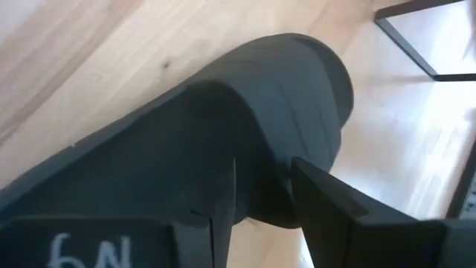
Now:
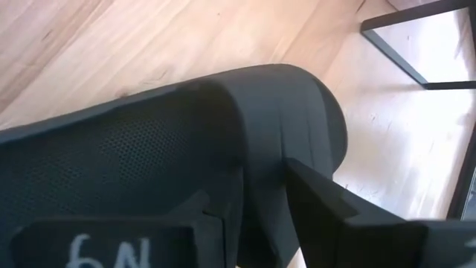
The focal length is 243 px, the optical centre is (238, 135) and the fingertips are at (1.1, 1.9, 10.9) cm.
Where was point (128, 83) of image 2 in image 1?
[171, 54]
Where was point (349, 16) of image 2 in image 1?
[363, 4]
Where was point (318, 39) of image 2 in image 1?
[334, 26]
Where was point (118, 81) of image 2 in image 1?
[163, 51]
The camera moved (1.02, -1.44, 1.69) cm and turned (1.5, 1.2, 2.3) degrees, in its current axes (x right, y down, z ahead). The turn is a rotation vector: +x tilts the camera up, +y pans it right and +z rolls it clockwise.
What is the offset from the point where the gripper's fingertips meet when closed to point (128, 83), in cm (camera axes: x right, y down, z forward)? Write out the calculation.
Same point in image 1: (171, 54)
Lens distortion: small
Corrected for the turn = (171, 54) rotated by (-1.5, -1.2, -2.3) degrees = (163, 63)
Shift in x = 163 - 128 = 35 px
Pixels from centre = 163 - 238 = -75 px
Depth = (focal length * move right - pixels from centre * move ahead) / shift = (243 * 1.02 - (-75) * 1.69) / 35 = (247.86 - (-126.75)) / 35 = 374.61 / 35 = 10.7 cm
Right of the camera = (x - centre x) * depth / focal length = (128 - 238) * 10.7 / 243 = -4.8 cm
Down from the camera = (y - centre y) * depth / focal length = (83 - 135) * 10.7 / 243 = -2.3 cm
Offset = (right, down, depth) - fingertips = (-4.8, -2.3, 10.7) - (1.1, 1.9, 10.9) = (-5.9, -4.2, -0.2) cm
Between the fingers? no
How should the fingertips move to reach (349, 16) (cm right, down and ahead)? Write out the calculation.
Same point in image 1: (363, 4)
Lens distortion: small
Corrected for the turn = (363, 4) rotated by (-1.5, -1.2, -2.3) degrees = (350, 9)
Shift in y = 9 - 16 = -7 px, too small to triangulate
Estimated depth: about 20.6 cm
Right of the camera = (x - centre x) * depth / focal length = (349 - 238) * 20.6 / 243 = 9.4 cm
Down from the camera = (y - centre y) * depth / focal length = (16 - 135) * 20.6 / 243 = -10.1 cm
Offset = (right, down, depth) - fingertips = (9.4, -10.1, 20.6) - (1.1, 1.9, 10.9) = (8.3, -12.0, 9.7) cm
Between the fingers? no
